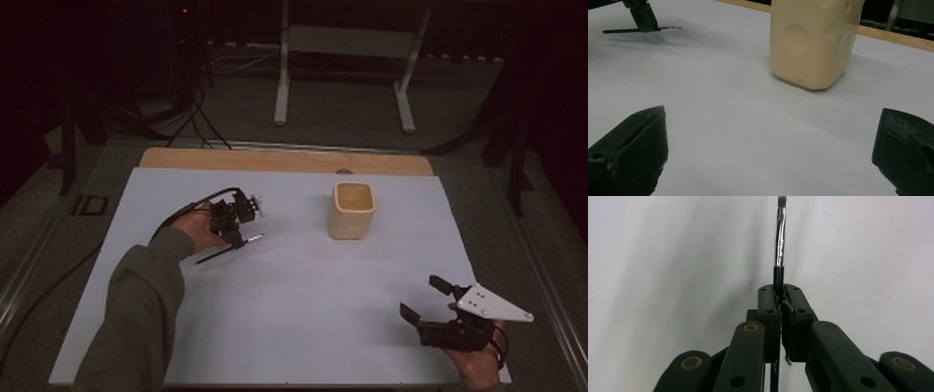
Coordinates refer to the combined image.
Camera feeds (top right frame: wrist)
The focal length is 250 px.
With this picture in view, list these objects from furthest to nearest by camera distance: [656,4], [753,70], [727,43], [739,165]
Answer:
[656,4]
[727,43]
[753,70]
[739,165]

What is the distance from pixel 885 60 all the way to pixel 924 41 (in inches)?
6.45

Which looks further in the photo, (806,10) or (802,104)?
(802,104)

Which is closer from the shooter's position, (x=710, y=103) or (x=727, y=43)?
(x=710, y=103)

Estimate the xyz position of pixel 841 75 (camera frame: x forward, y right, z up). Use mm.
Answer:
(333, 104, 29)

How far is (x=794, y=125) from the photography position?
0.26 m

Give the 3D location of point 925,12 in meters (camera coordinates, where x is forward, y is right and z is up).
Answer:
(1.515, 0.951, 0.492)

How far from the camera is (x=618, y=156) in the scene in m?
0.06

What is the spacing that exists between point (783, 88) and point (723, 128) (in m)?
0.10

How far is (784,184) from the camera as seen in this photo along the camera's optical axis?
0.20m

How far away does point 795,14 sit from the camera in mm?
255

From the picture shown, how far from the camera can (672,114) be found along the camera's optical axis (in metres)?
0.27

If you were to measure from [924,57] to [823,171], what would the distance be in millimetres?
273

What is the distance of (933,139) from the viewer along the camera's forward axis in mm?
71

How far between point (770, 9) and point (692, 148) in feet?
1.53

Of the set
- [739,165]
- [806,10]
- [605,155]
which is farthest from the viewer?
[806,10]

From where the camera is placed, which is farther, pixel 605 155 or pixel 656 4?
pixel 656 4

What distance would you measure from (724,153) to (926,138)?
177 millimetres

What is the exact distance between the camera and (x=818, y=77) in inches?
11.15

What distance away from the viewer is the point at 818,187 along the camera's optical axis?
19.8 centimetres

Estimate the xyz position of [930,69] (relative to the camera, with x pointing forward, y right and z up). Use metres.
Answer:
(0.348, 0.228, 0.039)

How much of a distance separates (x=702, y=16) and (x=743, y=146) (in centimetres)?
36.8

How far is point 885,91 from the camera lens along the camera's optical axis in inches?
11.97
